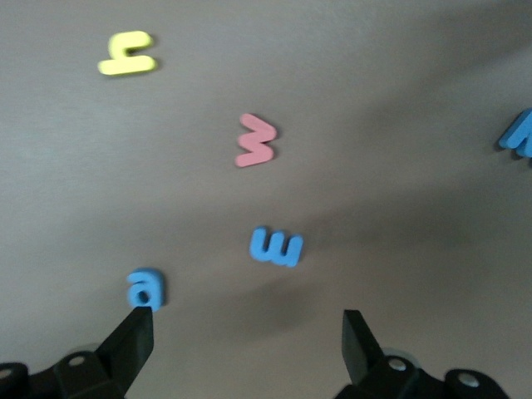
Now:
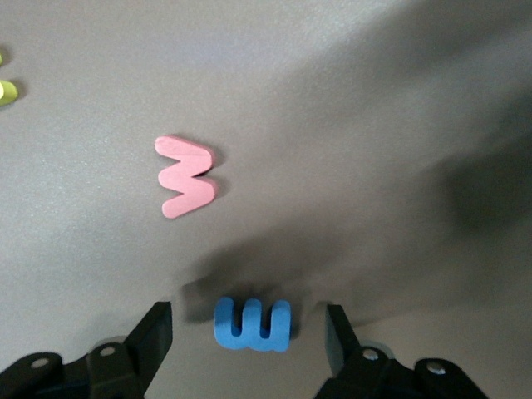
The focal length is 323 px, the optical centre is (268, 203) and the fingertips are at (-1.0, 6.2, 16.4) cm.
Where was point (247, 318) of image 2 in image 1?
[274, 241]
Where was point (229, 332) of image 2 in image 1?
[260, 248]
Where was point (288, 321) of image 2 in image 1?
[300, 246]
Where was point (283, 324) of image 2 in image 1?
[297, 248]
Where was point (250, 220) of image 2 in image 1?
[289, 177]
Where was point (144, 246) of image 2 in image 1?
[216, 182]
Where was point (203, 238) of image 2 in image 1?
[256, 184]
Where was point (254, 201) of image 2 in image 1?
[294, 165]
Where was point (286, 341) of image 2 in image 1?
[296, 260]
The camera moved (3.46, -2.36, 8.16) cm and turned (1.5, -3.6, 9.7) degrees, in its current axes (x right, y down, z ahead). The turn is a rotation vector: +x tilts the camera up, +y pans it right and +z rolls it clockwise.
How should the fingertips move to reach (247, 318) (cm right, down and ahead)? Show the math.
Match in image 1: (274, 241)
Lens distortion: small
With the camera's turn undone = (274, 241) rotated by (-1.5, 3.6, -9.7) degrees = (301, 246)
Disparity in y = 246 - 318 = -72 px
Pixels from centre = 246 - 203 = 43 px
Depth = (focal length · move down - pixels from centre · move ahead) / disparity = (323 · (-2.36) - 43 · 8.16) / (-72) = (-762.28 - 350.88) / (-72) = -1113.16 / (-72) = 15.5 cm
Right of the camera = (x - centre x) · depth / focal length = (247 - 268) · 15.5 / 323 = -1.0 cm
Down from the camera = (y - centre y) · depth / focal length = (318 - 203) · 15.5 / 323 = 5.5 cm
Offset = (right, down, depth) - fingertips = (-1.0, 5.5, 15.5) - (-1.0, 6.2, 16.4) = (0.0, -0.7, -0.9) cm
Between the fingers? yes
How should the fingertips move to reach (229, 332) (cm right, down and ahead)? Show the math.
Match in image 1: (260, 248)
Lens distortion: small
With the camera's turn undone = (260, 248) rotated by (-1.5, 3.6, -9.7) degrees = (289, 256)
Disparity in y = 256 - 332 = -76 px
Pixels from centre = 256 - 203 = 53 px
Depth = (focal length · move down - pixels from centre · move ahead) / disparity = (323 · (-2.36) - 53 · 8.16) / (-76) = (-762.28 - 432.48) / (-76) = -1194.76 / (-76) = 15.7 cm
Right of the camera = (x - centre x) · depth / focal length = (229 - 268) · 15.7 / 323 = -1.9 cm
Down from the camera = (y - centre y) · depth / focal length = (332 - 203) · 15.7 / 323 = 6.3 cm
Offset = (right, down, depth) - fingertips = (-1.9, 6.3, 15.7) - (-1.0, 6.2, 16.4) = (-0.9, 0.1, -0.7) cm
Between the fingers? yes
